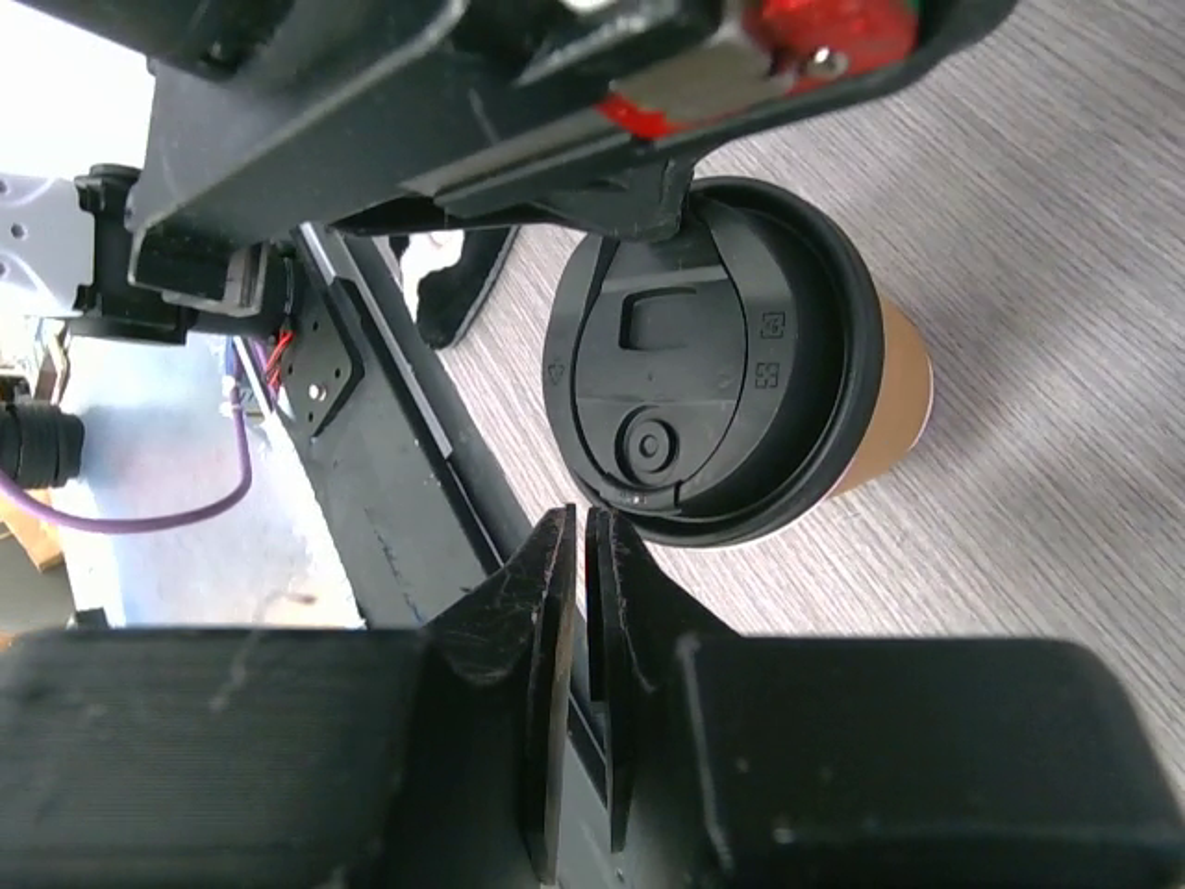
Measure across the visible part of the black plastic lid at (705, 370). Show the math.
Physical size ≈ 8.1 cm
Opposite edges: (559, 444), (872, 287)
Size in the image = √((872 - 559)² + (444 - 287)²) = 350 px
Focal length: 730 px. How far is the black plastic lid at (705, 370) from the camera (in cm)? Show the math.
Distance from the camera = focal length · physical size / size in the image = 730 · 8.1 / 350 = 16.9 cm
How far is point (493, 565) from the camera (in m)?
0.37
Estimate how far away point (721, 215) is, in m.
0.16
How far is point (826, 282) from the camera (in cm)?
15.3
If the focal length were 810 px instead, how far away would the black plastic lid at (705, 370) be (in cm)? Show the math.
Distance from the camera = focal length · physical size / size in the image = 810 · 8.1 / 350 = 18.7 cm
